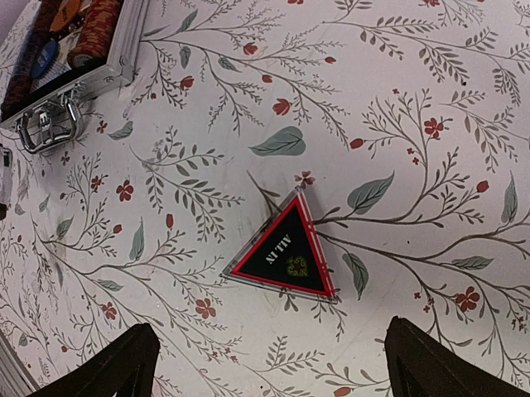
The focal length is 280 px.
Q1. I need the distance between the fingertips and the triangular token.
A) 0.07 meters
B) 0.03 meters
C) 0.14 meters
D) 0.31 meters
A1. A)

